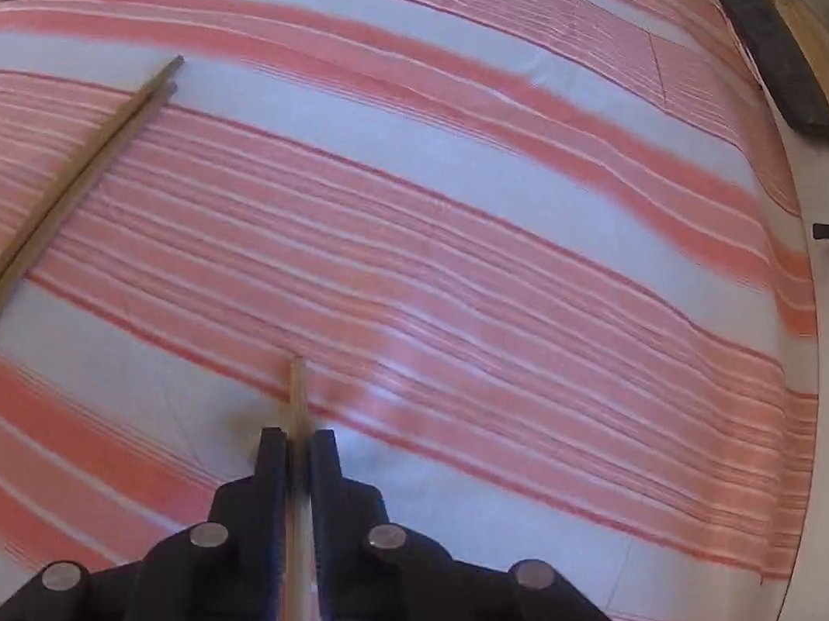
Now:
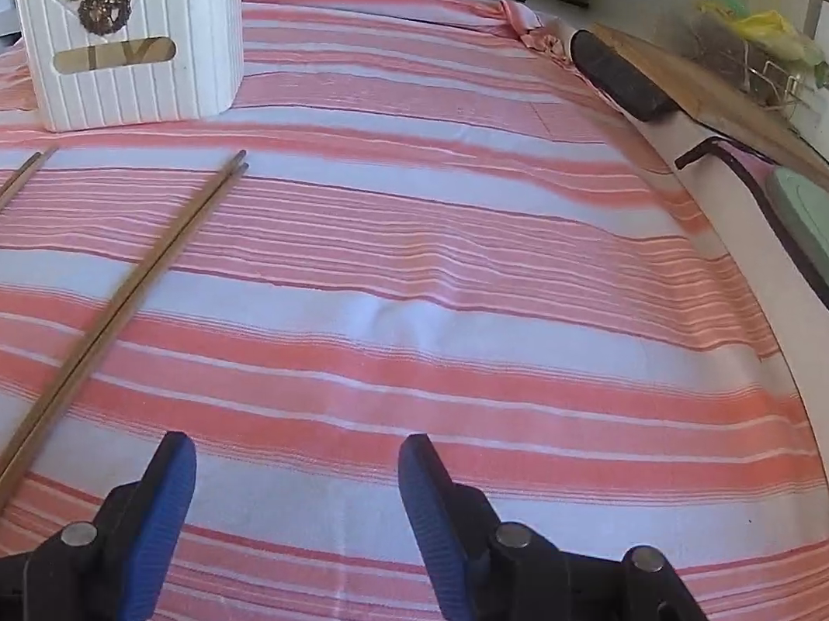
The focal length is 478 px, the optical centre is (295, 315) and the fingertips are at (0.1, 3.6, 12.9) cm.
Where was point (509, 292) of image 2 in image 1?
[477, 423]
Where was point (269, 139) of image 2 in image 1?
[231, 36]
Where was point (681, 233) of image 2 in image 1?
[777, 345]
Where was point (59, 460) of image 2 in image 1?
out of view
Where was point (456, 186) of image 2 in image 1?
[482, 172]
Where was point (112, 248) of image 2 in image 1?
out of view
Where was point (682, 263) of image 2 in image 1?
[755, 407]
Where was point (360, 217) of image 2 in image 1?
[304, 214]
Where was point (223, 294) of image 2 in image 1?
[69, 339]
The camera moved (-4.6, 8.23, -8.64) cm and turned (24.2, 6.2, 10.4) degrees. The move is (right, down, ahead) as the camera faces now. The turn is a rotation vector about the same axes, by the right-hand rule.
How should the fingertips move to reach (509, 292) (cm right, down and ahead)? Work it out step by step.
Match in image 1: (477, 423)
Lens distortion: small
With the camera's turn undone = (477, 423) rotated by (-24.2, -6.2, -10.4) degrees = (487, 623)
Shift in y = 623 - 292 = 331 px
Pixels from centre = 623 - 315 = 308 px
Depth = (focal length * move down - pixels from centre * move ahead) / shift = (478 * 8.23 - 308 * (-8.64)) / 331 = (3933.94 - (-2661.12)) / 331 = 6595.06 / 331 = 19.9 cm
Right of the camera: about 9.6 cm
Down from the camera: about -1.0 cm
Offset = (right, down, depth) - fingertips = (9.6, -1.0, 19.9) - (0.1, 3.6, 12.9) = (9.5, -4.6, 7.0) cm
Would closing now pinch that exact spot? no
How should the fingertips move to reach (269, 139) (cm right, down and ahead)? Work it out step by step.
Match in image 1: (231, 36)
Lens distortion: too large to triangulate
Depth: about 29.1 cm
Right of the camera: about -1.6 cm
Down from the camera: about -11.2 cm
Offset = (right, down, depth) - fingertips = (-1.6, -11.2, 29.1) - (0.1, 3.6, 12.9) = (-1.7, -14.8, 16.2) cm
Would closing now pinch that exact spot? no
